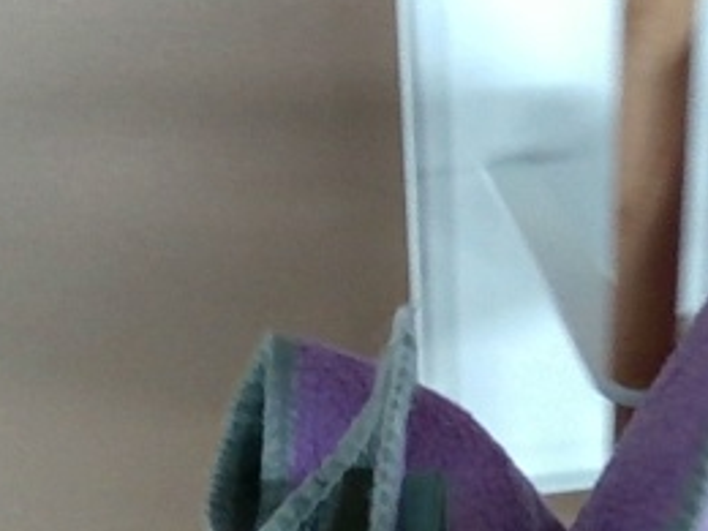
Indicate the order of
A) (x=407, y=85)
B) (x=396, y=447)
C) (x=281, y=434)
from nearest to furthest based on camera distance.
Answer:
(x=396, y=447), (x=281, y=434), (x=407, y=85)

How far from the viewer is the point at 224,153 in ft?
1.071

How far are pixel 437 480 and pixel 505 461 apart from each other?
19 mm

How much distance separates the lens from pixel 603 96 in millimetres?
321

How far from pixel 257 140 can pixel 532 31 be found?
9.0 centimetres

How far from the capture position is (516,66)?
1.034 ft

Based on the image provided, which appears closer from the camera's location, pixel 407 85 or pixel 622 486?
pixel 622 486

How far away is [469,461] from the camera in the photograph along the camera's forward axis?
170mm

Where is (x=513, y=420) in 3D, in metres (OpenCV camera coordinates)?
(0.056, 0.053, 0.367)

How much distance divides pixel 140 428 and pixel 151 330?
0.038 m

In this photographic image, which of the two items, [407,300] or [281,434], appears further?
[407,300]

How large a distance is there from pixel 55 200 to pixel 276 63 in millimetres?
80

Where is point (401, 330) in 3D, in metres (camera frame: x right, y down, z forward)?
(0.009, 0.011, 0.184)

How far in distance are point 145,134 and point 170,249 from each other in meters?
0.038

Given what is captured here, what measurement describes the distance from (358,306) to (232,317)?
0.041 meters

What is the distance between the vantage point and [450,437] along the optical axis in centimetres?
17.3

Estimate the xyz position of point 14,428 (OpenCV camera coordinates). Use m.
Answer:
(-0.110, 0.053, 0.365)

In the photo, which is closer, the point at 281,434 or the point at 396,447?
the point at 396,447

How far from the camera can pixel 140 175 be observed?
32.8 cm

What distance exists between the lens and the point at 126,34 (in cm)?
30.9

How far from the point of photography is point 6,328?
349 millimetres

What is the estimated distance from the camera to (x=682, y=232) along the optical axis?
0.667 feet

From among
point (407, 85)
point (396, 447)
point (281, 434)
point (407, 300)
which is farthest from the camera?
point (407, 300)
